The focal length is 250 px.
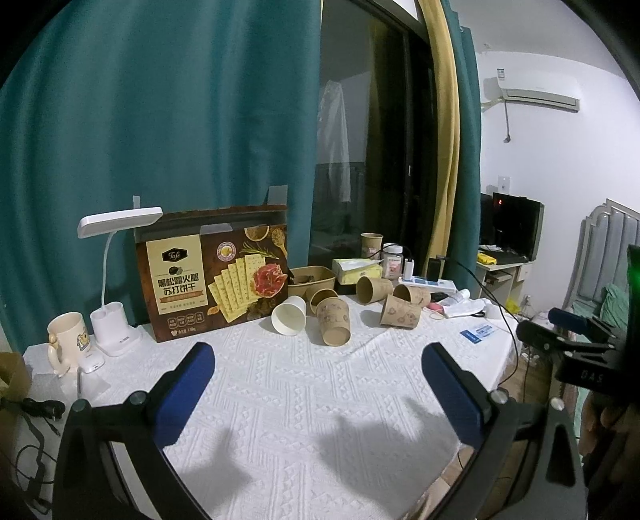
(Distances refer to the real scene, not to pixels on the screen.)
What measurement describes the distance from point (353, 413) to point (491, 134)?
2.478m

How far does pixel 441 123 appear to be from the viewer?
0.923 meters

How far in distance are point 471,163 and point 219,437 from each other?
1.372m

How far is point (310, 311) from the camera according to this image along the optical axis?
61.5cm

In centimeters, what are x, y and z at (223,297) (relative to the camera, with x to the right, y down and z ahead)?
(-20.2, 5.3, 50.4)

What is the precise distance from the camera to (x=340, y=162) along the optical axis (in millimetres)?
1452

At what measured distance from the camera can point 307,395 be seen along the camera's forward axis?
13.91 inches

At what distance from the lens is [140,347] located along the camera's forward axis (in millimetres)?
406

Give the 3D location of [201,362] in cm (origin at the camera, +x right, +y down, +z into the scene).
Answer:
(-5.1, 4.0, 9.5)

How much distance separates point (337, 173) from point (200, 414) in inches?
58.01

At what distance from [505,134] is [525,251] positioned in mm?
1100

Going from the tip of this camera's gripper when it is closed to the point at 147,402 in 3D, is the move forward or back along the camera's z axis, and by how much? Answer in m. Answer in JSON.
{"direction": "back", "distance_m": 0.070}

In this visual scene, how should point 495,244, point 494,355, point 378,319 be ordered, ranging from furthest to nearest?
1. point 495,244
2. point 378,319
3. point 494,355

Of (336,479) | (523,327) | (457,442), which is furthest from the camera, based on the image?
(457,442)

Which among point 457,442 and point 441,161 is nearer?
point 457,442

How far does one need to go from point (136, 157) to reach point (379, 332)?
673 mm

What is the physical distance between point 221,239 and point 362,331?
1.183 ft

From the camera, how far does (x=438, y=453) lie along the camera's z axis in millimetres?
233

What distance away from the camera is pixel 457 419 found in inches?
2.71

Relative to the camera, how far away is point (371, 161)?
4.372 feet

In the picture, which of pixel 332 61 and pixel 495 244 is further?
pixel 495 244

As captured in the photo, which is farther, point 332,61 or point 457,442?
point 332,61

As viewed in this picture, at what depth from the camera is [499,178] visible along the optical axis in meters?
1.574

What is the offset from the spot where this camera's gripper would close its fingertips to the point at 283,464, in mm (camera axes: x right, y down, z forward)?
(-42, 200, 102)

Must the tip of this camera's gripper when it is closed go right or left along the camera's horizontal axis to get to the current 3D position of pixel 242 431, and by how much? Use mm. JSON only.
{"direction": "left", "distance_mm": 102}

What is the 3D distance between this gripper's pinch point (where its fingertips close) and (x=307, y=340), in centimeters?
38.4

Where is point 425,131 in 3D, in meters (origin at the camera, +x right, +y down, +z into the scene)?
(0.583, -0.760, 1.076)
